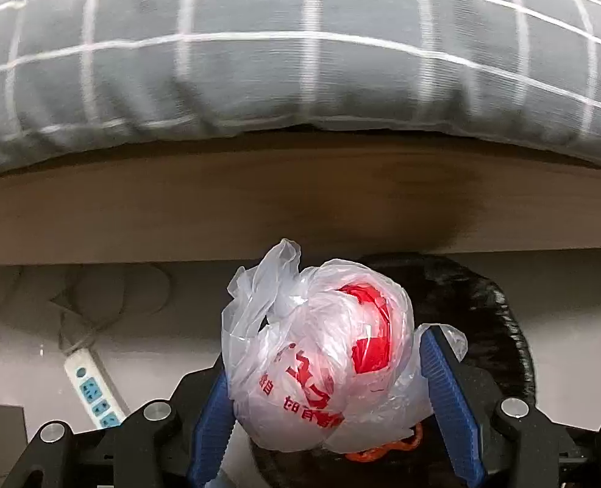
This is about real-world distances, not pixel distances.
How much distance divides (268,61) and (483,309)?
31.6 cm

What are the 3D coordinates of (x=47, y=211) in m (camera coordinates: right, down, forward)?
(-0.194, -0.025, 0.239)

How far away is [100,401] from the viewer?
488mm

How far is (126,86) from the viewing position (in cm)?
13.4

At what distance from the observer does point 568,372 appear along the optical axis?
1.768 feet

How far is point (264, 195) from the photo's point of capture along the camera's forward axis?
0.792ft

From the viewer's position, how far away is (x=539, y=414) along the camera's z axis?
0.210 feet

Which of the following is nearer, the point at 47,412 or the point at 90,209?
the point at 90,209

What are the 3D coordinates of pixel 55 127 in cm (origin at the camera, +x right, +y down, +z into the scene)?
(-11.6, -5.4, 14.2)

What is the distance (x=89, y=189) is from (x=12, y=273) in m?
0.575

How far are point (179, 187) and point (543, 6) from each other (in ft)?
0.756

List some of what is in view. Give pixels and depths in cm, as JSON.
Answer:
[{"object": "knotted white plastic bag", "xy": [320, 367], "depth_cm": 8.0}]

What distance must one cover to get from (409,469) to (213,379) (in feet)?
1.324

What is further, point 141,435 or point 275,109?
point 275,109

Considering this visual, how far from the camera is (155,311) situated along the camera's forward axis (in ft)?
1.882

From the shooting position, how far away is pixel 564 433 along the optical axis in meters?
0.059

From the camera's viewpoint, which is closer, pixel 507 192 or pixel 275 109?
pixel 275 109

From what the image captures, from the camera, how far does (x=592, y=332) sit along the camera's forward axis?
567 mm
